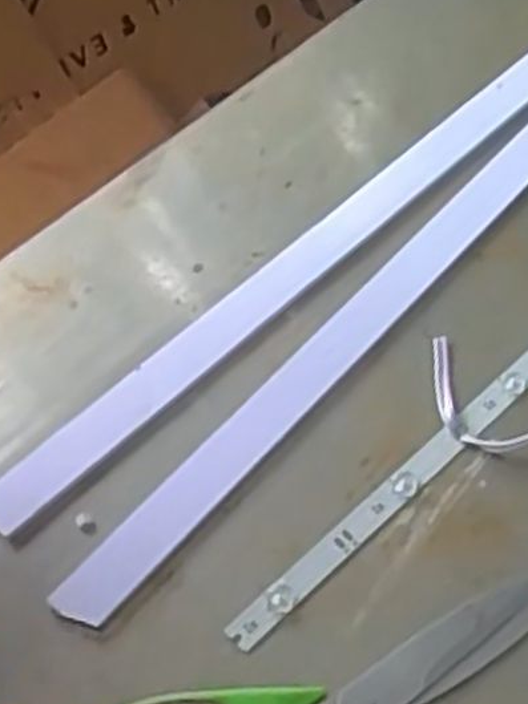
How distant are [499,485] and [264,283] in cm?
16.6

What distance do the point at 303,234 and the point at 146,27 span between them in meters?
0.884

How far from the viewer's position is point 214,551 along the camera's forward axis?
471 mm

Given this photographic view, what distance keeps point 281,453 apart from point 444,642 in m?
0.119

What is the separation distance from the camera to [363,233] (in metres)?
0.555

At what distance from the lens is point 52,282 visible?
556mm

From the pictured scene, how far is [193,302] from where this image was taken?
542mm

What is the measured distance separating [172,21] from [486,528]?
1.076 m

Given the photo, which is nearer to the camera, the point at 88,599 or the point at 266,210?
the point at 88,599

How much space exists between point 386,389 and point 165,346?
0.378 ft

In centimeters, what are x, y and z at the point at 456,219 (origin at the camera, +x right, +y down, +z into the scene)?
(10.5, -7.2, 54.4)

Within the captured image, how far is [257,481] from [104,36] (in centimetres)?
96.3

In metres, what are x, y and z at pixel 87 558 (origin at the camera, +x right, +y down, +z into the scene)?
(-0.079, 0.093, 0.474)

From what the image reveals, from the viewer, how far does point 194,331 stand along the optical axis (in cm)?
53.2

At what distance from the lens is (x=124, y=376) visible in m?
0.520

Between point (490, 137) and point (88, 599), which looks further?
point (490, 137)

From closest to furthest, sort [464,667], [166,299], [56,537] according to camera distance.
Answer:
1. [464,667]
2. [56,537]
3. [166,299]

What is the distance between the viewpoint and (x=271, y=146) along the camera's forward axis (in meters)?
0.593

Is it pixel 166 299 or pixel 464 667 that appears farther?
pixel 166 299

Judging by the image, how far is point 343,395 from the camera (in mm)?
509

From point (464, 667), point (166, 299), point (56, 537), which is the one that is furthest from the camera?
point (166, 299)

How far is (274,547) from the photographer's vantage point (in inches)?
18.35

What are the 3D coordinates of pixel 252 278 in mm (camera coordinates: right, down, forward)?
(-6, -40, 548)
